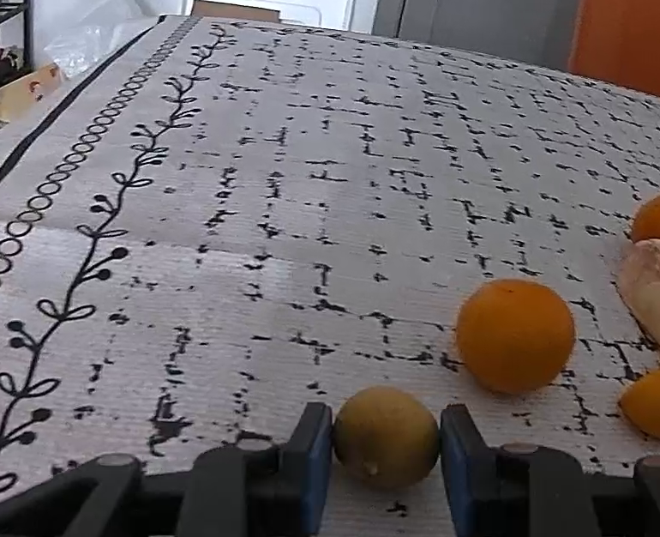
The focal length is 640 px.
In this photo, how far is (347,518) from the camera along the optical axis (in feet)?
0.50

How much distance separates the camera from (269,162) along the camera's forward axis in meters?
0.30

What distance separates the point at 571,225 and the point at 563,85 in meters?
0.27

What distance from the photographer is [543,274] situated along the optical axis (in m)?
0.26

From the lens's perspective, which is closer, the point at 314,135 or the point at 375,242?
the point at 375,242

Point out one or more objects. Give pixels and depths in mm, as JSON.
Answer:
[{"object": "greenish citrus", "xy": [387, 438], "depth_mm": 142}]

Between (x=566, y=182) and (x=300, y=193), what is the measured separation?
0.15 metres

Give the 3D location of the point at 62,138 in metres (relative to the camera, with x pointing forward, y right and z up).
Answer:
(0.297, -0.136, 0.064)

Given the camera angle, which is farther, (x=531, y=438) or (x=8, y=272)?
(x=8, y=272)

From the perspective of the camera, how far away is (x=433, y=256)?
0.855 feet

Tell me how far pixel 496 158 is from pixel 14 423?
27.9cm

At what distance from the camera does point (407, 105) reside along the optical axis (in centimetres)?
40.0

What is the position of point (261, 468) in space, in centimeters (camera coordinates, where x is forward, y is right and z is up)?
(10.3, -1.2, -3.3)

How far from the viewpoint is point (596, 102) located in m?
0.48

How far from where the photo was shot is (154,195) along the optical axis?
26.3cm

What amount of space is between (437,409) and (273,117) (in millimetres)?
217

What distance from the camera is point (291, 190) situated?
28.0 cm
